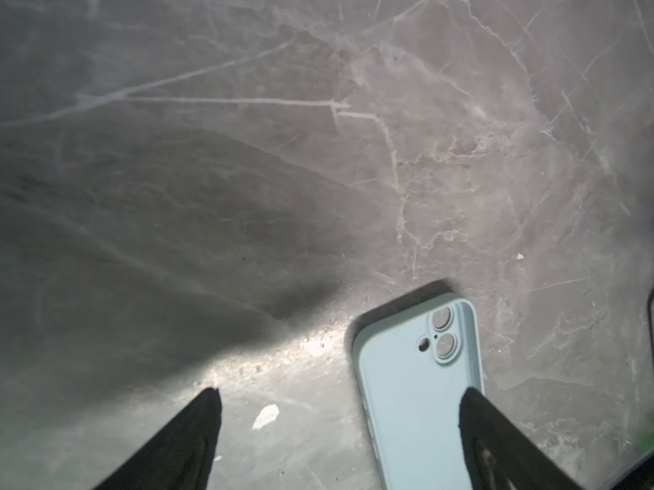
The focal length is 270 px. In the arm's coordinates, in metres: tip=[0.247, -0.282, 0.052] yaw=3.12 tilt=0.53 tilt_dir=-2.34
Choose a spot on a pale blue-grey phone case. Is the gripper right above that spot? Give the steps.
Pale blue-grey phone case: at (413, 381)
Where the gripper would land: (306, 351)
Gap right in the picture ≈ 0.063 m
Gap up in the picture ≈ -0.028 m
Picture right, in the arm's axes = (cos(yaw), sin(yaw)) = (cos(3.12), sin(3.12)) = (-1.000, 0.022)
Picture up, in the arm's axes = (-sin(yaw), cos(yaw)) = (-0.022, -1.000)
Move = gap right * picture right + gap up * picture up = 0.063 * (-1.000, 0.022) + (-0.028) * (-0.022, -1.000) = (-0.062, 0.029) m
Goal = tip + move = (0.247, -0.282) + (-0.062, 0.029) = (0.185, -0.253) m
Distance to move = sqrt((-0.062)^2 + 0.029^2) = 0.068 m
Lined up (within 0.02 m)? 0.068 >= 0.02, so no
